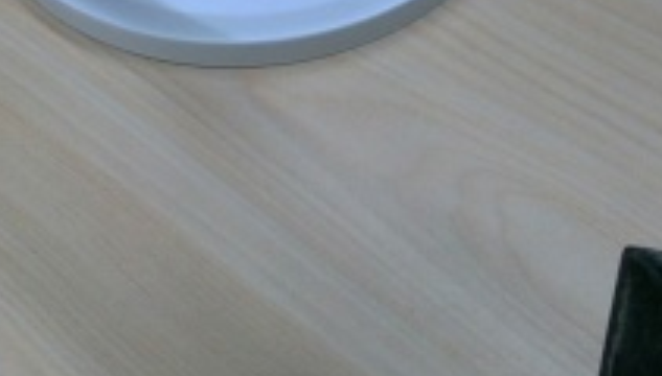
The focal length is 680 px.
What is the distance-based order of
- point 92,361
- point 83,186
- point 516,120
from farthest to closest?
point 516,120
point 83,186
point 92,361

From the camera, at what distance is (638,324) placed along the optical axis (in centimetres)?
9.2

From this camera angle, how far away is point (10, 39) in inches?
8.96

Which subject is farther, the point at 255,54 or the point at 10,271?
the point at 255,54

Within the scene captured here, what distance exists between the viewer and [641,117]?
22.9cm

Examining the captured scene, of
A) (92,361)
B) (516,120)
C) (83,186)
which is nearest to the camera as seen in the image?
(92,361)

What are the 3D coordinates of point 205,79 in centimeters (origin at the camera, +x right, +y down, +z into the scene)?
(-4.2, -3.6, 22.5)

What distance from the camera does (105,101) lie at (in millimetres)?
219

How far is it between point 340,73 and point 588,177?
3.25 inches

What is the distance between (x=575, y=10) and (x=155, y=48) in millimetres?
142

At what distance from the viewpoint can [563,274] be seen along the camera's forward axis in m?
0.204

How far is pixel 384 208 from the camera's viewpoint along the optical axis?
209 millimetres

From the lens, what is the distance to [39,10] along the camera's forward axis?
9.19 inches

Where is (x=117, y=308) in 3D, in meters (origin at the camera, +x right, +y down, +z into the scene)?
(-0.062, 0.035, 0.190)

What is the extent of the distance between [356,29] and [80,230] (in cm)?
10.9

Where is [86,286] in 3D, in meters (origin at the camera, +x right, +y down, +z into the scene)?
(-0.072, 0.029, 0.192)

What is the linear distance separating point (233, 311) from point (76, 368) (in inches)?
1.85

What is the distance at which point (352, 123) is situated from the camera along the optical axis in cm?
22.1

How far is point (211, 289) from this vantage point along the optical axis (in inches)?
7.65

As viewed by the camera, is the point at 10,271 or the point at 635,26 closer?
the point at 10,271

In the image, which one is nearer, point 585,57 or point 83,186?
point 83,186

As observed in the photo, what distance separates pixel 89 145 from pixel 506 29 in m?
0.143

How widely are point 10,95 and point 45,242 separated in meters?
0.056
